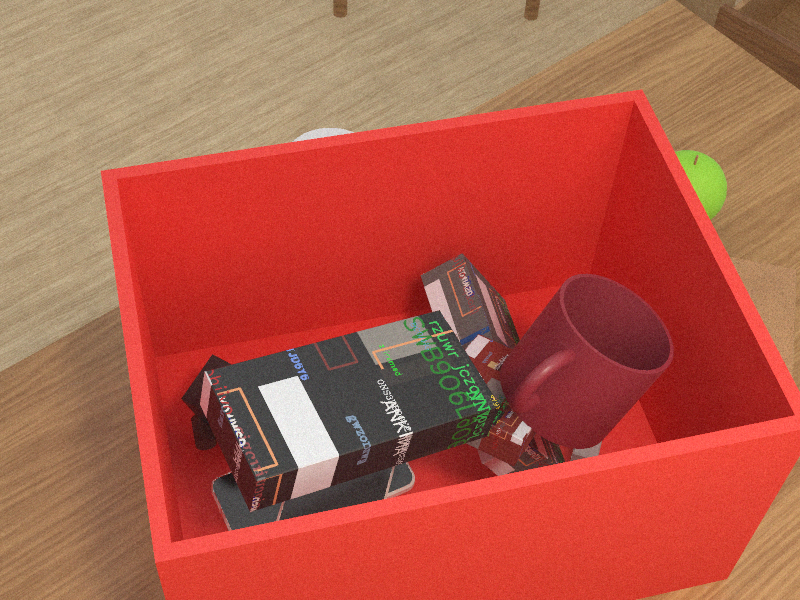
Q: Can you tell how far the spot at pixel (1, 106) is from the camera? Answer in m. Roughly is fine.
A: around 2.25 m
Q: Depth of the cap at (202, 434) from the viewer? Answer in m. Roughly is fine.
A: around 0.96 m
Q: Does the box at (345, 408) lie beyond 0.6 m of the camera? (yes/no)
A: yes
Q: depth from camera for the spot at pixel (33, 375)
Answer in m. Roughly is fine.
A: around 1.01 m
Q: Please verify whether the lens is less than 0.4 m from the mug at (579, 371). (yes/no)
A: no
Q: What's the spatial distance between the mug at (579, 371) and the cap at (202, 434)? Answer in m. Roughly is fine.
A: around 0.32 m
